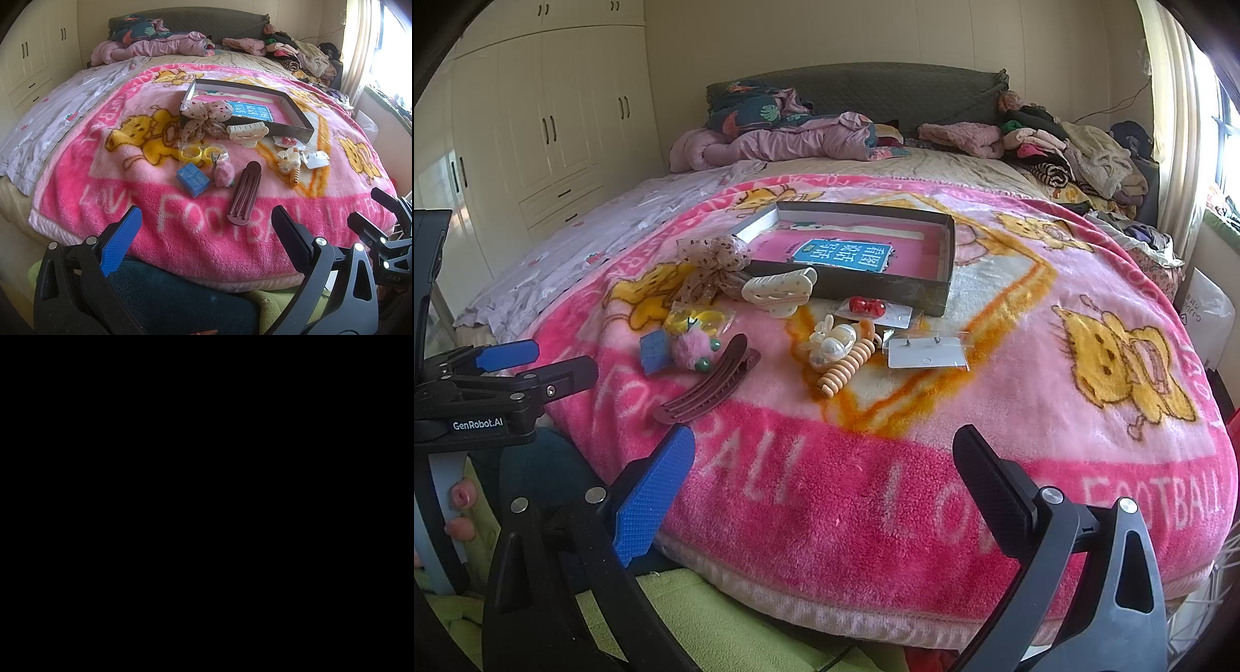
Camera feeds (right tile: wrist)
Q: I'd like to know the distance between the pink blanket located at (1007, 413) and the pearl flower clip located at (833, 343).
A: 0.075 m
B: 0.149 m
A: B: 0.149 m
Q: What is the depth value of the pink blanket located at (1007, 413)?
A: 0.209 m
B: 0.114 m
A: A: 0.209 m
Q: Which of the pearl flower clip located at (833, 343) or the surface at (679, 107) is the shorter distance from the camera?
A: the surface at (679, 107)
B: the pearl flower clip located at (833, 343)
A: B: the pearl flower clip located at (833, 343)
Q: So which is further, the surface at (684, 163) or the surface at (739, 163)?
A: the surface at (739, 163)
B: the surface at (684, 163)
A: B: the surface at (684, 163)
Q: How far is it from the surface at (667, 143) over to the surface at (890, 421)?
A: 6.402 m
B: 25.640 m
C: 3.199 m
D: 12.812 m
A: C: 3.199 m
Q: please estimate depth for the surface at (667, 143)
A: 3.636 m
B: 1.447 m
C: 2.294 m
D: 5.764 m
A: C: 2.294 m
Q: Guess how far the surface at (890, 421) is from the lens.
A: 0.328 m
B: 0.222 m
A: B: 0.222 m
